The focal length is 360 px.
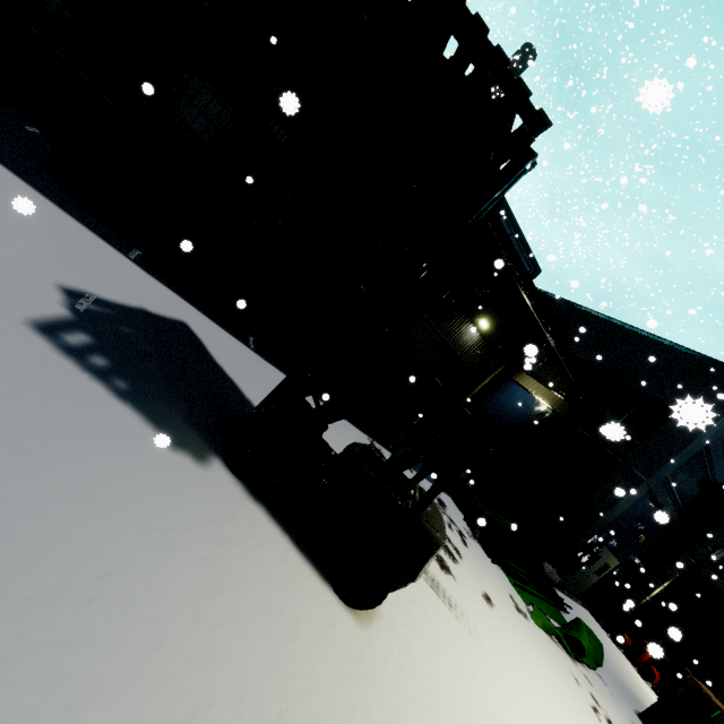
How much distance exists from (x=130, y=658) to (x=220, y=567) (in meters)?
0.90

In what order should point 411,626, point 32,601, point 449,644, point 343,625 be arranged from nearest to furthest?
point 32,601 → point 343,625 → point 411,626 → point 449,644

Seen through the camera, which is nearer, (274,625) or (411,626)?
(274,625)

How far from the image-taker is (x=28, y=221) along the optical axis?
4.39 m

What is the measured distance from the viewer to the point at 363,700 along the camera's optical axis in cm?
293

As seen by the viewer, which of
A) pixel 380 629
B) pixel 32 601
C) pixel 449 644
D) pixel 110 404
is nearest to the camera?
pixel 32 601

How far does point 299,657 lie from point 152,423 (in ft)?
7.71

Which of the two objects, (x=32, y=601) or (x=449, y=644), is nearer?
(x=32, y=601)

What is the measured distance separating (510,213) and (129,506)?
778 inches

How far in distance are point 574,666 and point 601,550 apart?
289 inches

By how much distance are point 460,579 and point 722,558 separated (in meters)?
25.3

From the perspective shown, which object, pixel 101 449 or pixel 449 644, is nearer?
pixel 101 449

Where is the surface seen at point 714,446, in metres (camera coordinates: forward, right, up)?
(13.59, 13.23, -3.16)

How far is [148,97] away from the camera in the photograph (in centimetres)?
966

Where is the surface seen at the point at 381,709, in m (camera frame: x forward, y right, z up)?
(3.01, 0.16, -2.89)

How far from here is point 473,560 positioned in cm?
838

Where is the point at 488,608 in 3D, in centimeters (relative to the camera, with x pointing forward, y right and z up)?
(680, 237, -463)

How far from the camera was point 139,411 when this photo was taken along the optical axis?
135 inches

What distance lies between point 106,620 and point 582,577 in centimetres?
1928

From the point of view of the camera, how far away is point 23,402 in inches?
101

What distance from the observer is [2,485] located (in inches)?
81.7

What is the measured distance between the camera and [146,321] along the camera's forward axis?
479 centimetres

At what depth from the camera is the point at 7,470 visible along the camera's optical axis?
2152 millimetres
